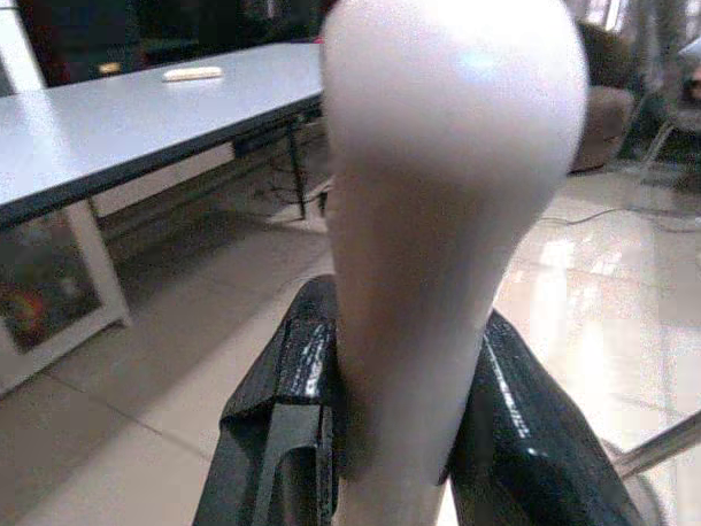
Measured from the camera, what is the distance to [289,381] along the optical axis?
2.39 inches

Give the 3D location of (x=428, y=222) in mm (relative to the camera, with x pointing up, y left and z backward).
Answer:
(5, -10, -62)

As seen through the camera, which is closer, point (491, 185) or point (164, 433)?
point (491, 185)

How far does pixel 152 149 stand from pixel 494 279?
598 mm

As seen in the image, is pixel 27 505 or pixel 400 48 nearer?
pixel 400 48

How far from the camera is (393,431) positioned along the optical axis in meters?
0.066

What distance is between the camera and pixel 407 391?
0.061 metres

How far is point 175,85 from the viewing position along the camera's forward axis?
950 millimetres

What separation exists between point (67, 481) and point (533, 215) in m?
1.093

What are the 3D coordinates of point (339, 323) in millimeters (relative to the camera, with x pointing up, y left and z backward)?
(-8, 1, -63)

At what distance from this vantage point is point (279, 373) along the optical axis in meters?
0.062

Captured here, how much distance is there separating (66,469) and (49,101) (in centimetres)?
70.4

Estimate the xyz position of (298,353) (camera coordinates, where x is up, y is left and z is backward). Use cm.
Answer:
(-1.2, 0.7, -6.5)

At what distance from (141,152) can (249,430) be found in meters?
0.582

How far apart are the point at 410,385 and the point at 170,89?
3.303 feet

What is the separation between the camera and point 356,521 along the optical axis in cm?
8.0

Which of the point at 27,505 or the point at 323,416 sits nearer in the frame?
the point at 323,416

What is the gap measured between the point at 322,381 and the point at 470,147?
0.035m

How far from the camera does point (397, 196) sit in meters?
0.061

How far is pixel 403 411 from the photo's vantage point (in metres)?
0.063

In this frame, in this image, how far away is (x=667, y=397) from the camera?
1003 millimetres
